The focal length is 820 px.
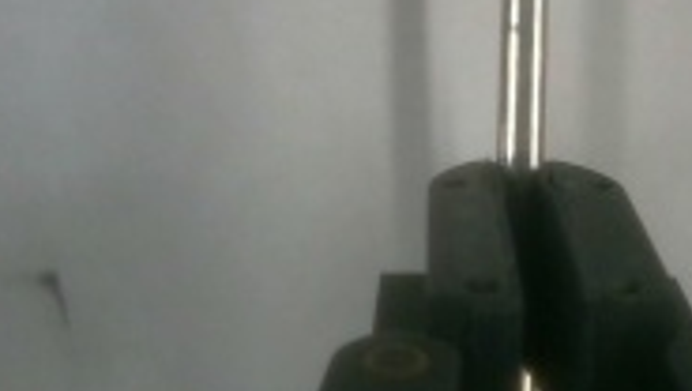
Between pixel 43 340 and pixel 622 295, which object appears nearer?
pixel 622 295

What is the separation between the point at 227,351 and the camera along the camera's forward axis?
144 mm

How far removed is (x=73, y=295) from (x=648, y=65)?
0.344 feet

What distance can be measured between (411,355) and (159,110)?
8.4 centimetres

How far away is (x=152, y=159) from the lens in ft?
0.458

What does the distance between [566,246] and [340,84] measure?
0.066 meters

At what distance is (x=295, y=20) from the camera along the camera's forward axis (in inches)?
5.34

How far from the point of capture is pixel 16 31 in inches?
5.39

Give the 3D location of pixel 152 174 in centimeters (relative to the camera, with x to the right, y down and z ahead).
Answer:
(-3.1, -0.4, 14.0)

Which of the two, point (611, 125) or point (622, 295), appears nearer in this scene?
point (622, 295)

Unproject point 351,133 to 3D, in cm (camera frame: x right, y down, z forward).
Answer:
(0.1, -1.0, 13.8)

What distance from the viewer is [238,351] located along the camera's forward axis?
0.144m

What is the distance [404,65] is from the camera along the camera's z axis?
136 millimetres

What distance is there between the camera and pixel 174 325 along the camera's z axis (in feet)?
0.472

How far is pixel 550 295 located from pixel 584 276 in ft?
0.039

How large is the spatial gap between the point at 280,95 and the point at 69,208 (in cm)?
3.9

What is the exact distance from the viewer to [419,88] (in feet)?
0.449

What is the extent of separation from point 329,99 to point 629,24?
0.053 meters

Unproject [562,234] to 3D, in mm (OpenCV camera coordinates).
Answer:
(22, 4, 82)

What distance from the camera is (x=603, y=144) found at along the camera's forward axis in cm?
13.7

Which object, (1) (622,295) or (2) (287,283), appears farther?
(2) (287,283)
